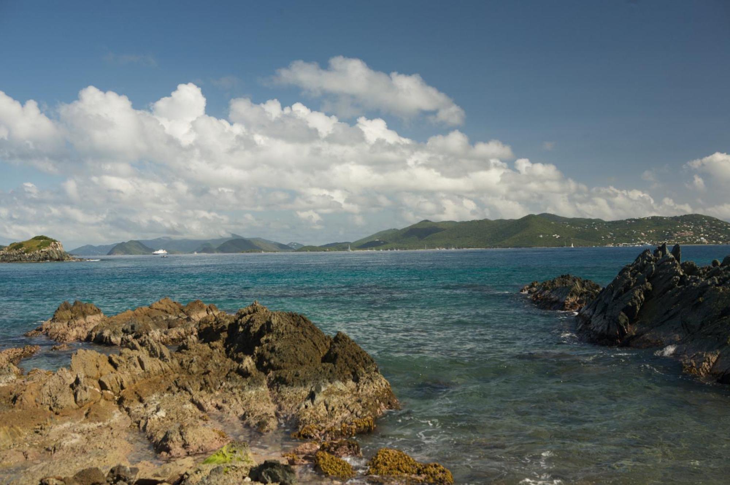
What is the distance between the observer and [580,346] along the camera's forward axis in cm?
2950

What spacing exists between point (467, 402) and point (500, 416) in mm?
1890

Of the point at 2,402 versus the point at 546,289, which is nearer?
the point at 2,402

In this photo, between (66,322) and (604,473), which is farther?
(66,322)

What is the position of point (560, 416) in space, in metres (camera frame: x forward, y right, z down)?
(17.03, 8.03, 7.14)

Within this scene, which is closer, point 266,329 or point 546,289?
point 266,329

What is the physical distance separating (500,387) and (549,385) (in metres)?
2.59

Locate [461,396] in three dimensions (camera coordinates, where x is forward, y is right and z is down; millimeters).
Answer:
(19516, 4520, 7238)

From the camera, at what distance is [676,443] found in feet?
47.6

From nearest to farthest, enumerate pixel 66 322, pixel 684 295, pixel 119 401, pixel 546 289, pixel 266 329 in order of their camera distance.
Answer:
pixel 119 401 < pixel 266 329 < pixel 684 295 < pixel 66 322 < pixel 546 289

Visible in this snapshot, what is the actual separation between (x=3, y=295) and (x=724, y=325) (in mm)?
87591

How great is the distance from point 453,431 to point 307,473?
5976 millimetres

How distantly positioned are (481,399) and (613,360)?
11.9 m

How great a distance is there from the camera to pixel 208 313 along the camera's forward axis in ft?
129

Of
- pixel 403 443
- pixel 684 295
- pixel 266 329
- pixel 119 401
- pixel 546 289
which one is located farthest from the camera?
pixel 546 289

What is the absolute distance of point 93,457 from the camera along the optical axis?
13219 mm

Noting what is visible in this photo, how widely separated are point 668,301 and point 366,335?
22682 mm

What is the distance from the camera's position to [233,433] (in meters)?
15.6

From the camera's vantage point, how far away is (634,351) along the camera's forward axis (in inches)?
1078

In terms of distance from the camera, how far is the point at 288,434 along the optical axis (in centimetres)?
1564

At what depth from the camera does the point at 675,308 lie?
96.0 feet

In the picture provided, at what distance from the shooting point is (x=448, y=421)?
1666 centimetres

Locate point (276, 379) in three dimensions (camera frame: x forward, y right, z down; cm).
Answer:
(1878, -399, 619)
